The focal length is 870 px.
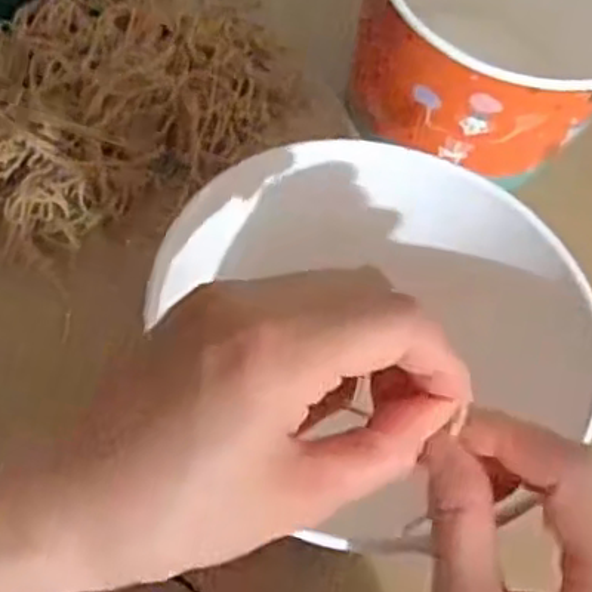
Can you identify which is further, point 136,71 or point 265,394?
point 136,71

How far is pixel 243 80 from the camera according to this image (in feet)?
1.61

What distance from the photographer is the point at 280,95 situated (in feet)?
1.66

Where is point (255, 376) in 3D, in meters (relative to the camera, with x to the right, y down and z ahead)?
(-0.010, 0.019, 0.212)

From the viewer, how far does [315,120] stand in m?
0.51

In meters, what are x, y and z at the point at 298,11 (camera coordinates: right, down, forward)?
(0.001, -0.179, 0.541)

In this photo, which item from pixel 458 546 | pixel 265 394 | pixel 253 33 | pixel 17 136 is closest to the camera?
pixel 265 394

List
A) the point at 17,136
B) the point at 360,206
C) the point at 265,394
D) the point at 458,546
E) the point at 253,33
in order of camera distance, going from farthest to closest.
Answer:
the point at 253,33 → the point at 17,136 → the point at 360,206 → the point at 458,546 → the point at 265,394

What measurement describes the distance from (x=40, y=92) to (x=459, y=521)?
30.9cm

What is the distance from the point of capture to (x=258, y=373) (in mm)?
212

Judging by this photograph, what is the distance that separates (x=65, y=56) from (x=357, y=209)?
0.19 m

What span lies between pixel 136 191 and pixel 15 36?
12.5 cm

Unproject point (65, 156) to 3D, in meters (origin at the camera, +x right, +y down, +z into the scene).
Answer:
(-0.121, -0.073, 0.445)

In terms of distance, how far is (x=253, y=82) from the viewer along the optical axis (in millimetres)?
497

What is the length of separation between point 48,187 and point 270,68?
151mm

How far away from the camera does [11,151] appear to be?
0.44 metres

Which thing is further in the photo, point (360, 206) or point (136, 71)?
point (136, 71)

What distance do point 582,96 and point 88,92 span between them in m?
0.24

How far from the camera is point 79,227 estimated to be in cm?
44.7

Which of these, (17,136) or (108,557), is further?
(17,136)

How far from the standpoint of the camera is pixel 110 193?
0.45 metres

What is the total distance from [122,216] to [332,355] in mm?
264

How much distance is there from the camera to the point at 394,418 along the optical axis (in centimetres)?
24.9
